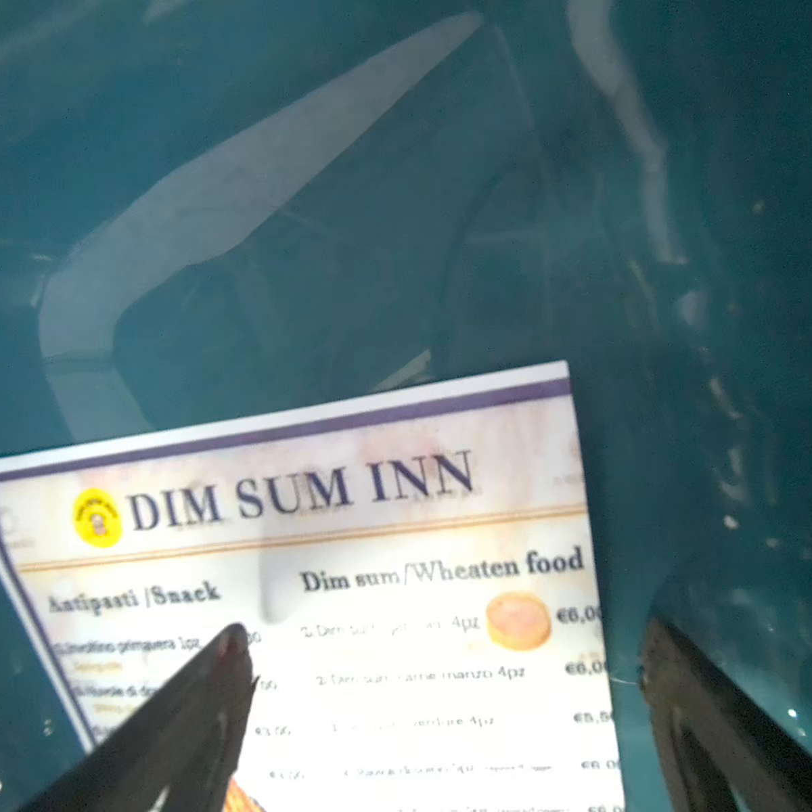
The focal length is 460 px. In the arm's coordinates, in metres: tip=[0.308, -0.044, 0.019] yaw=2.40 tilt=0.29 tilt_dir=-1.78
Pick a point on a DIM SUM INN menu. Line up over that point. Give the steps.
DIM SUM INN menu: pixel (379, 526)
Where the gripper would land: (450, 634)
Offset right in the picture ≈ -0.015 m
Offset up in the picture ≈ 0.024 m
Picture right, in the arm's axes = (cos(yaw), sin(yaw)) = (cos(2.40), sin(2.40)) = (-0.737, 0.675)
Picture up, in the arm's axes = (-sin(yaw), cos(yaw)) = (-0.675, -0.737)
Move = offset right · picture right + offset up · picture up = -0.015 · (-0.737, 0.675) + 0.024 · (-0.675, -0.737) = (-0.005, -0.028) m
Goal = tip + move = (0.308, -0.044) + (-0.005, -0.028) = (0.303, -0.072) m
Distance to move = √((-0.005)² + (-0.028)²) = 0.028 m
Lined up before moving (within 0.02 m)? 0.028 ≥ 0.02, so no
